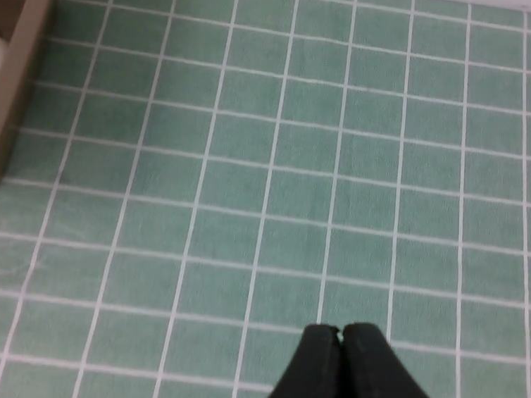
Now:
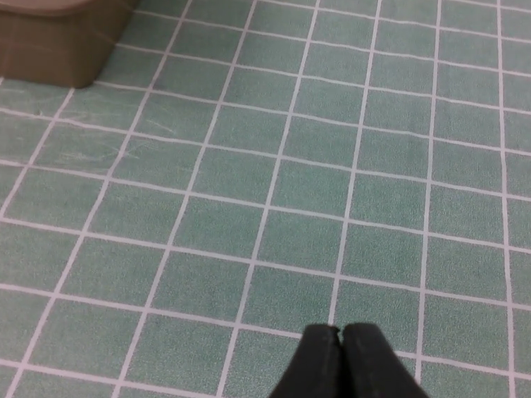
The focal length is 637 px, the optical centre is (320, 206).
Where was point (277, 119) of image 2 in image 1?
[183, 212]
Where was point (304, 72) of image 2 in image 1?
[210, 152]
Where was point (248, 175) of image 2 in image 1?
[155, 280]
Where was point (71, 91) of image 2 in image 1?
out of view
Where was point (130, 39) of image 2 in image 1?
[33, 120]
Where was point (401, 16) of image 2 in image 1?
[310, 73]
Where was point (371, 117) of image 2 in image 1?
[274, 204]
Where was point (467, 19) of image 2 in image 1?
[376, 73]
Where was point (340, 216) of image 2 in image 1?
[241, 320]
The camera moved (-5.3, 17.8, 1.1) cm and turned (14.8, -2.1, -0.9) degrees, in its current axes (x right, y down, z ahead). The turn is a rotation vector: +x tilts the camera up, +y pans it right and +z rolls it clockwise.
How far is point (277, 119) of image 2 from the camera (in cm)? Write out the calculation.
Same point in image 1: (183, 212)
Lens distortion: small
Without the rotation = (183, 212) rotated by (-14.8, 2.1, 0.9) degrees = (201, 378)
Shift in y = 378 - 119 = 259 px
Pixels from centre = 378 - 206 = 172 px
Depth = (focal length * move down - pixels from centre * move ahead) / shift = (637 * 17.8 - 172 * 1.1) / 259 = (11338.6 - 189.2) / 259 = 11149.4 / 259 = 43.0 cm
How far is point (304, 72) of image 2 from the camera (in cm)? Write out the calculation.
Same point in image 1: (210, 152)
Lens distortion: small
Without the rotation = (210, 152) rotated by (-14.8, 2.1, 0.9) degrees = (232, 316)
Shift in y = 316 - 72 = 244 px
Pixels from centre = 316 - 206 = 110 px
Depth = (focal length * move down - pixels from centre * move ahead) / shift = (637 * 17.8 - 110 * 1.1) / 244 = (11338.6 - 121) / 244 = 11217.6 / 244 = 46.0 cm
